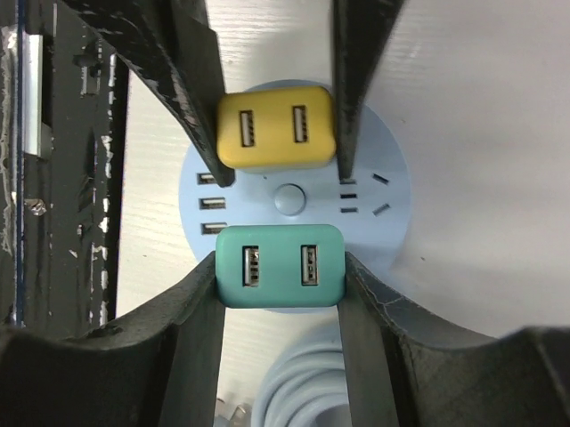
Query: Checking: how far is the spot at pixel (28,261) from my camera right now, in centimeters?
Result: 24.1 centimeters
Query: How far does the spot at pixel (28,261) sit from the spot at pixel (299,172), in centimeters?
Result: 18.7 centimeters
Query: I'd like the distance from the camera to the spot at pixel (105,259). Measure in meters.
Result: 0.232 meters
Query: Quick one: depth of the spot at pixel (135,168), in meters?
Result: 0.222 meters
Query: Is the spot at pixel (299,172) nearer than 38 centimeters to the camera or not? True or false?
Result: true
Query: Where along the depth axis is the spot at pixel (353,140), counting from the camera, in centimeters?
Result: 13.2 centimeters
